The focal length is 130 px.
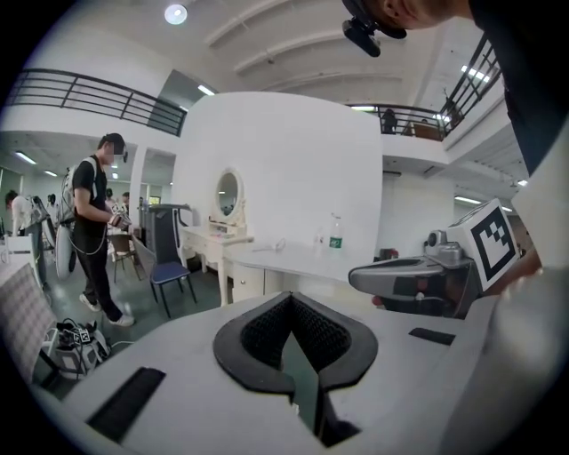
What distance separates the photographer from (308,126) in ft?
3.553

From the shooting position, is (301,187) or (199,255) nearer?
(301,187)

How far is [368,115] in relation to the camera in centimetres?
86.2

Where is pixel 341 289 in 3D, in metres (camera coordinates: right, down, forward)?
(0.332, 0.393, 0.761)

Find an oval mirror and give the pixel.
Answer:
(228, 193)

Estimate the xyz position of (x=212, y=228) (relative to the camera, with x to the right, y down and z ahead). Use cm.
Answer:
(-100.0, 3.0, 161.3)

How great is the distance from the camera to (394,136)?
1.882 meters

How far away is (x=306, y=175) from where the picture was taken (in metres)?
1.142

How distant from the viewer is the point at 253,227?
1.443 meters

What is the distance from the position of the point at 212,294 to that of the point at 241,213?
3.505ft

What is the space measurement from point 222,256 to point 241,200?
0.679 meters

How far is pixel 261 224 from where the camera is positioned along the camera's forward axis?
1372mm

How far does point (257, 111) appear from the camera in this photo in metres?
1.318

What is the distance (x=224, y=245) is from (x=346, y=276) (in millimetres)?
1030

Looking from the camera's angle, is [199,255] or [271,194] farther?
[199,255]

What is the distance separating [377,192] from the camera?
92.7 cm

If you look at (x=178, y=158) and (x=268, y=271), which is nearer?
(x=268, y=271)

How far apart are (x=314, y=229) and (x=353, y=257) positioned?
39.4cm
